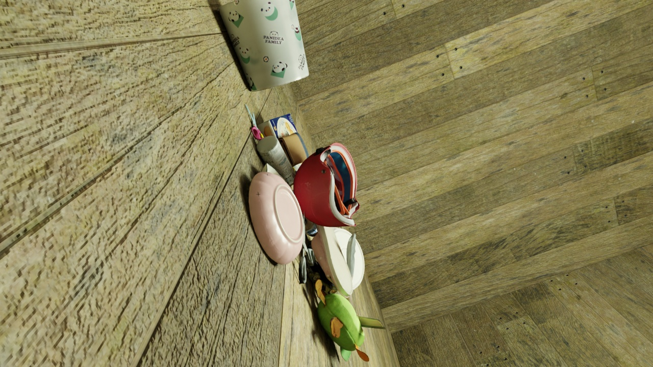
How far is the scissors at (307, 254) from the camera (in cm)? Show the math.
Edges: (304, 217), (300, 283)
Actual size across the line of sight: about 15.6 cm
Apparent size = sqrt((304 - 300)^2 + (283 - 217)^2) = 66 px
Focal length: about 470 px
Distance = focal length * actual size / apparent size = 470 * 15.6 / 66 = 111.1 cm
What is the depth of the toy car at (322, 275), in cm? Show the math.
Edges: (313, 255), (326, 293)
Actual size across the line of sight: about 10.7 cm
Apparent size = sqrt((326 - 313)^2 + (293 - 255)^2) = 40 px
Distance = focal length * actual size / apparent size = 470 * 10.7 / 40 = 125.7 cm
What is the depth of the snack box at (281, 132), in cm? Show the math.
Edges: (273, 118), (297, 169)
Actual size across the line of sight: about 16.3 cm
Apparent size = sqrt((297 - 273)^2 + (169 - 118)^2) = 56 px
Distance = focal length * actual size / apparent size = 470 * 16.3 / 56 = 136.8 cm
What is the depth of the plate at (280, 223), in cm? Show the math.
Edges: (261, 171), (291, 262)
Actual size across the line of sight: about 19.1 cm
Apparent size = sqrt((291 - 261)^2 + (262 - 171)^2) = 96 px
Distance = focal length * actual size / apparent size = 470 * 19.1 / 96 = 93.5 cm
